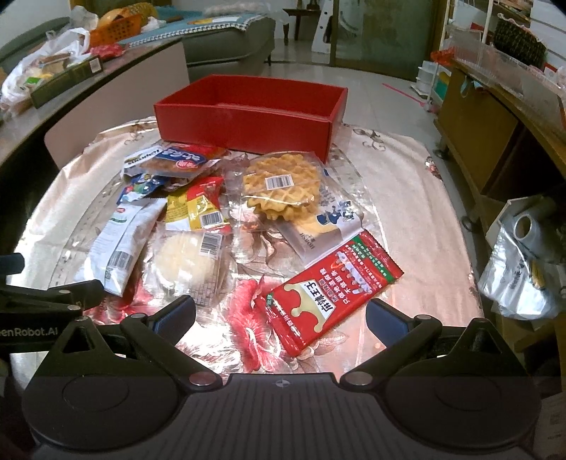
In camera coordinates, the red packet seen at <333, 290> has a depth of 23 cm.
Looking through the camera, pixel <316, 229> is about 26 cm away.
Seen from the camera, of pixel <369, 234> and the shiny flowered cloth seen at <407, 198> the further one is the shiny flowered cloth seen at <407, 198>.
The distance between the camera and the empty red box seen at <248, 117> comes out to 32 cm.
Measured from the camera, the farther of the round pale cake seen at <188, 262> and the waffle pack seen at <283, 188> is the waffle pack.
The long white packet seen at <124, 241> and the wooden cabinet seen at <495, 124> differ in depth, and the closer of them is the long white packet.
